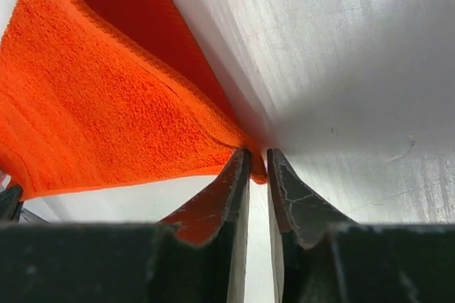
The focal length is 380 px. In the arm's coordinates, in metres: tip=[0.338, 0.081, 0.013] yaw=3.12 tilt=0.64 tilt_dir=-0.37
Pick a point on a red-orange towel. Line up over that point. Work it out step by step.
Red-orange towel: at (103, 111)
Spot straight below the gripper: (265, 147)
Offset right in the picture: about -0.095 m
Offset up in the picture: about -0.017 m, ignoring height (the point only appears above the landing spot because of the viewpoint)
Picture right, in the arm's axes = (cos(yaw), sin(yaw)) = (cos(3.12), sin(3.12)) = (-1.000, 0.022)
Picture up, in the arm's axes = (-sin(yaw), cos(yaw)) = (-0.022, -1.000)
Move = offset right * picture right + offset up * picture up = -0.095 * (-1.000, 0.022) + (-0.017) * (-0.022, -1.000) = (0.095, 0.015) m
New position = tip + move = (0.338, 0.081) + (0.095, 0.015) = (0.433, 0.096) m
Length of the move = sqrt(0.095^2 + 0.015^2) = 0.096 m
Lined up to begin with (within 0.02 m)? 0.096 >= 0.02, so no
